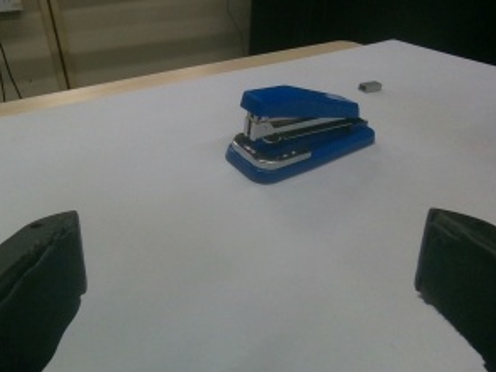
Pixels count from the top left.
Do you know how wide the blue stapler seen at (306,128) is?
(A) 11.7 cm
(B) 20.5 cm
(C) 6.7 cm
C

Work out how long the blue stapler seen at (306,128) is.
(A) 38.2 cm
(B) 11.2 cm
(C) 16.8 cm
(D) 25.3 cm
B

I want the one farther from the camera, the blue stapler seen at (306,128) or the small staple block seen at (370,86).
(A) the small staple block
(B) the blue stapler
A

